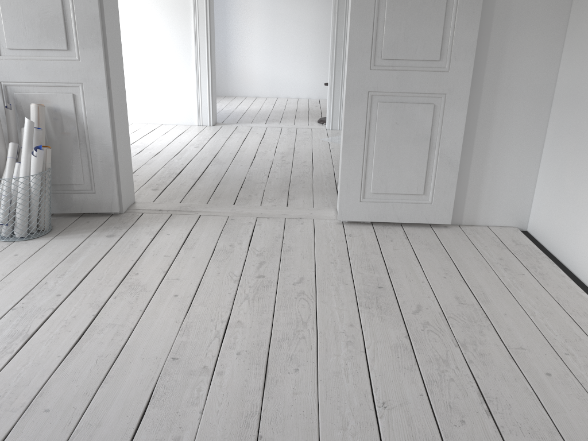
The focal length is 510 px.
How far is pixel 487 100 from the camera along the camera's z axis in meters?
2.81

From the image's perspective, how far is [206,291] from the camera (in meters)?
2.20

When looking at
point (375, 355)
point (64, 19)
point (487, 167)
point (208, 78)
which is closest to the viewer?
point (375, 355)

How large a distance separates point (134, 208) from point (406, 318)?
190 centimetres

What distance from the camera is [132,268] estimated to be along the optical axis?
2401 mm

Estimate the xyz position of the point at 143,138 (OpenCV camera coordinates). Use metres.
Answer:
(-1.53, -0.81, 5.16)

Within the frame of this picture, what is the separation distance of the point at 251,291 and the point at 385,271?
0.66m

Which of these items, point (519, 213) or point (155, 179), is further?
point (155, 179)

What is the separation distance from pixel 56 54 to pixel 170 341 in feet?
5.80

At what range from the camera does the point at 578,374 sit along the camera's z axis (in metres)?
1.73

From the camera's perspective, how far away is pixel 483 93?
279cm

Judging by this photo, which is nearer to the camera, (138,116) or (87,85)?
(87,85)

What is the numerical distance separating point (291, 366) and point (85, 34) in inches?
81.3

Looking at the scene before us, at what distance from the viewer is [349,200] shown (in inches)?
117

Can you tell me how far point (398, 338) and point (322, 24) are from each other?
23.5 feet

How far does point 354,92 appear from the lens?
9.01 feet

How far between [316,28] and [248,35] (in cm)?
108

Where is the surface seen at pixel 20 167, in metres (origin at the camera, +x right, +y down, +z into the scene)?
(-1.40, -0.26, 2.61)

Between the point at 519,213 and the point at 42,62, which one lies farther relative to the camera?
the point at 519,213

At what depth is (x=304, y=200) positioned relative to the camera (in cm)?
343

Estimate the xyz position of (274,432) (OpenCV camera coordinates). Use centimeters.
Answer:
(-6, 61, 144)

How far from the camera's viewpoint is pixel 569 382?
5.54ft

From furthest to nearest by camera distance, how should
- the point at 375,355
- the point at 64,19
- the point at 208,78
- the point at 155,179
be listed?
the point at 208,78 > the point at 155,179 > the point at 64,19 > the point at 375,355
